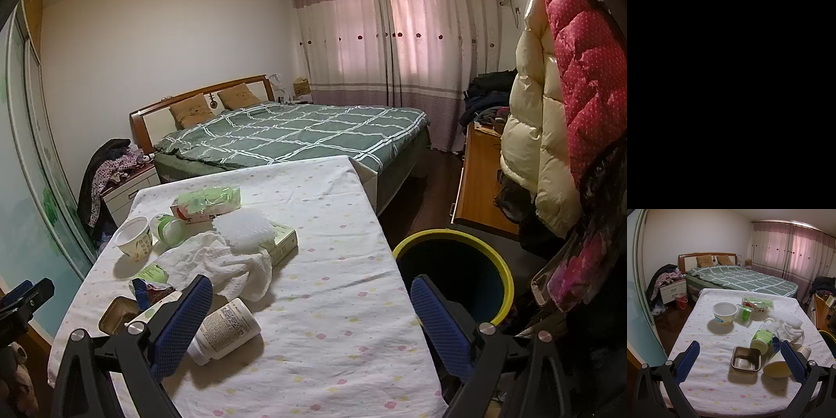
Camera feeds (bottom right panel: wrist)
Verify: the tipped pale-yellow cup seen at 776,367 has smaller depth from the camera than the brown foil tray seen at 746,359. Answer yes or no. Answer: Yes
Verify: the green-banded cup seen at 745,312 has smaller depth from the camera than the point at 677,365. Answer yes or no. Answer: No
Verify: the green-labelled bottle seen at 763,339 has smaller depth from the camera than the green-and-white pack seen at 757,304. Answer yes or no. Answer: Yes
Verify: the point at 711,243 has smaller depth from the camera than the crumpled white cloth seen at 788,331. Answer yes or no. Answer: No
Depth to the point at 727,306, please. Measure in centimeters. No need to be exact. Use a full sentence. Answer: From the lens, the point at 727,306 is about 40 cm away.
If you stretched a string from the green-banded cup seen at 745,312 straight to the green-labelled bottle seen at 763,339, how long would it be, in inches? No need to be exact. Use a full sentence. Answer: The green-banded cup seen at 745,312 and the green-labelled bottle seen at 763,339 are 6 in apart.
